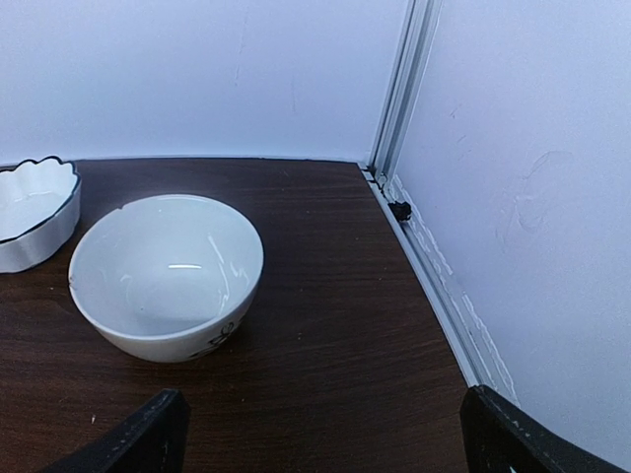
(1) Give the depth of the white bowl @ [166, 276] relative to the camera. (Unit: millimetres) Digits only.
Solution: 215
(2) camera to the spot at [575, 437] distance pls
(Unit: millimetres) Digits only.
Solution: 163
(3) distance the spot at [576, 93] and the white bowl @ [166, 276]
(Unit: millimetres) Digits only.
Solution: 323
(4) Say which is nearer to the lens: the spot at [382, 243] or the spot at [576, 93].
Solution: spot at [576, 93]
